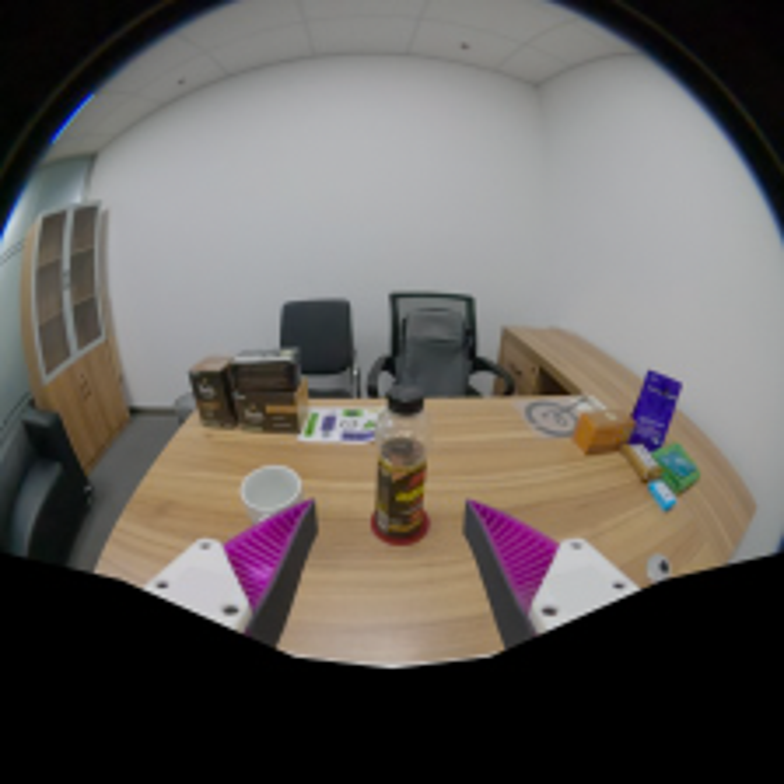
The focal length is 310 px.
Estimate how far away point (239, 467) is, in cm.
53.3
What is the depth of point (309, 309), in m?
1.48
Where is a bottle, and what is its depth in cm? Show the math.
Pixel: (404, 428)
Opposite edges: (379, 463), (425, 463)
Size in the image = 425 − 379 = 46 px
True size ≈ 5.2 cm
Distance from the camera = focal length × true size ÷ size in the image = 310 × 5.2 ÷ 46 = 35.0 cm
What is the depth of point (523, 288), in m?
1.73
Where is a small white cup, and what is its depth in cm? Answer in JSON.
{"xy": [264, 491], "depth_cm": 41.3}
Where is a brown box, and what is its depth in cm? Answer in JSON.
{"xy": [596, 432], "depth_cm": 55.6}
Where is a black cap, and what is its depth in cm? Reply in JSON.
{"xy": [400, 397], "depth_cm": 32.2}
